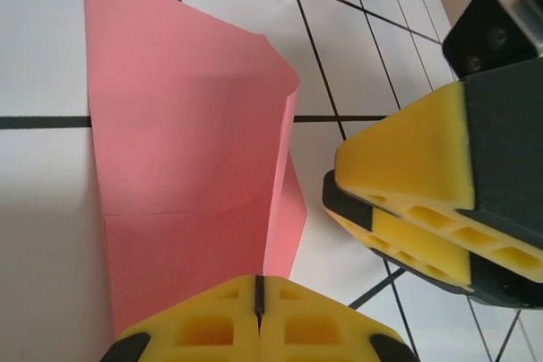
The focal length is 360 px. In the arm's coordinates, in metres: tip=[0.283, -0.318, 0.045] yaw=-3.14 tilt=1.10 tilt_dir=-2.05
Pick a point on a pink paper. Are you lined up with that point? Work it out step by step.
Pink paper: at (193, 91)
Going straight down, the gripper lands at: (185, 301)
Gap right in the image ≈ -0.007 m (measured parallel to the ground, though from here the point appears right of the landing spot)
Gap up in the image ≈ 0.081 m
Image right, in the arm's axes = (cos(yaw), sin(yaw)) = (cos(-3.14), sin(-3.14)) = (-1.000, -0.002)
Image up, in the arm's axes = (-sin(yaw), cos(yaw)) = (0.002, -1.000)
Move = gap right × image right + gap up × image up = -0.007 × (-1.000, -0.002) + 0.081 × (0.002, -1.000) = (0.007, -0.081) m
Goal = tip + move = (0.283, -0.318) + (0.007, -0.081) = (0.290, -0.399) m
Length of the move = √(0.007² + (-0.081)²) = 0.081 m
Lined up (within 0.02 m)? 0.081 ≥ 0.02, so no
